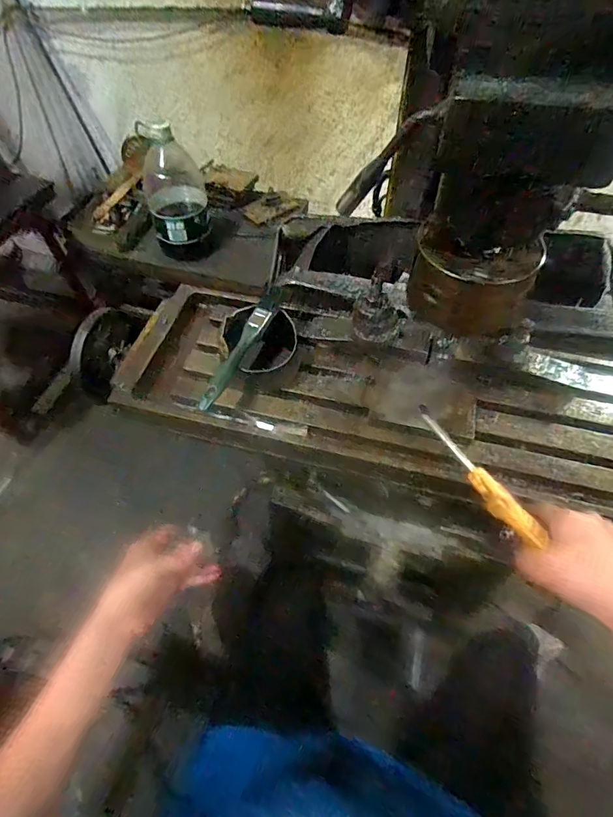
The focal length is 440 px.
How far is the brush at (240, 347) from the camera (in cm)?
55.1
